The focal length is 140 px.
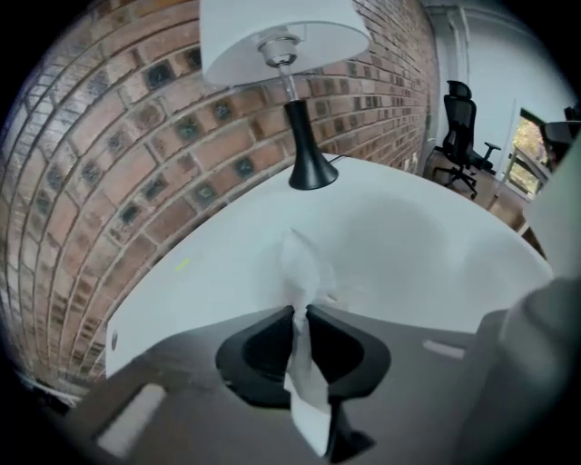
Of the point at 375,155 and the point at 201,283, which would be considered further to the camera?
the point at 375,155

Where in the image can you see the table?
[427, 246]

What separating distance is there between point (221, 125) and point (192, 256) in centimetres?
24.5

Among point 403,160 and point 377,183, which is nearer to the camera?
point 377,183

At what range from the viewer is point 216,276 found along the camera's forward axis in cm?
16.3

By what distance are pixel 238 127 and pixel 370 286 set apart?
33.0 cm

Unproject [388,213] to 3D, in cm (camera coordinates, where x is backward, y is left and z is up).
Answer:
(-15.1, -11.8, 2.9)

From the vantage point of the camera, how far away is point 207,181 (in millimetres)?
236

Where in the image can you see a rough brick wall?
(118,155)

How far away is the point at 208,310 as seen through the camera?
135 millimetres

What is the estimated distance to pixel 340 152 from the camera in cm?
40.3

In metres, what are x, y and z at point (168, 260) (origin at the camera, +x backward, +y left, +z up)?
(-0.222, 0.259, -0.047)

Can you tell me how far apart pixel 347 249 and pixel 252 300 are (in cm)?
11.2

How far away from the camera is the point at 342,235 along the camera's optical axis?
151mm

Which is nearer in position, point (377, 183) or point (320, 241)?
point (320, 241)

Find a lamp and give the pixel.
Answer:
(286, 55)

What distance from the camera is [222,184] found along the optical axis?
25.9 centimetres

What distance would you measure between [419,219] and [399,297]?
4.10 inches

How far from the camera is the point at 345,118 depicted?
0.339m

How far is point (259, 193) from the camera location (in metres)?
0.268

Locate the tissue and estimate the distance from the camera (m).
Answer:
[299,273], 0.139 m
